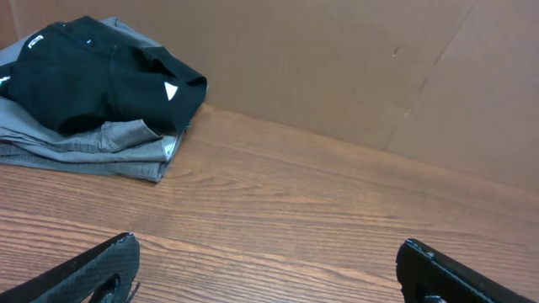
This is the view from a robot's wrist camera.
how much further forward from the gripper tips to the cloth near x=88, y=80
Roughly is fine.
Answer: Something like 26 centimetres.
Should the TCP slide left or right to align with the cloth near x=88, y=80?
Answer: It's left for the cloth near x=88, y=80.
